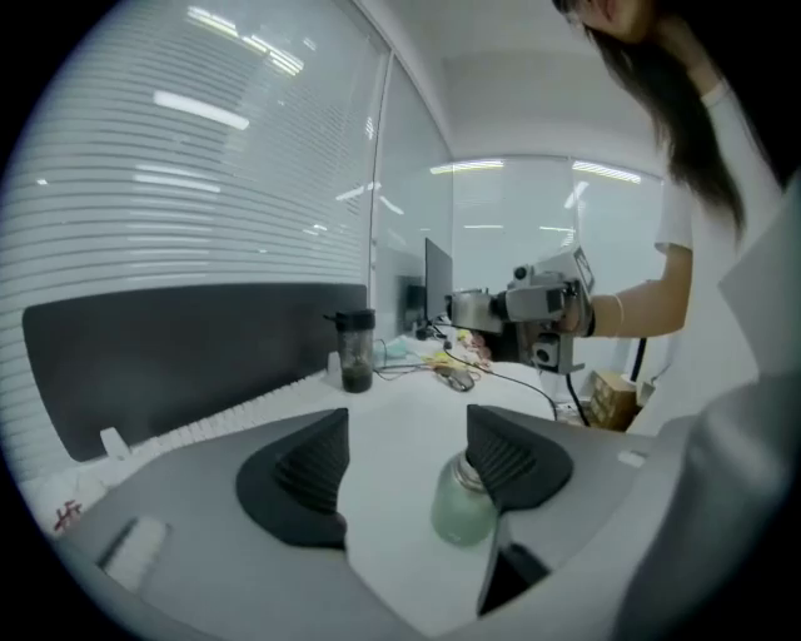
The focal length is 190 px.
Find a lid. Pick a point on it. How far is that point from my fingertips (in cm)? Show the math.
Where the fingertips would meet: pixel (415, 405), depth ≈ 11.0 cm
Lid: pixel (348, 321), depth ≈ 38.0 cm
Forward = object depth - fingertip depth = 38.0 - 11.0 = 27.0 cm
Right of the fingertips ≈ -11.8 cm
Down from the fingertips ≈ -4.9 cm
Distance = √(forward² + right² + down²) = √(27.0² + (-11.8)² + (-4.9)²) = 29.9 cm
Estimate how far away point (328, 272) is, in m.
0.509
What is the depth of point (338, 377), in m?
0.483
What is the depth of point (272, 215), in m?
0.335
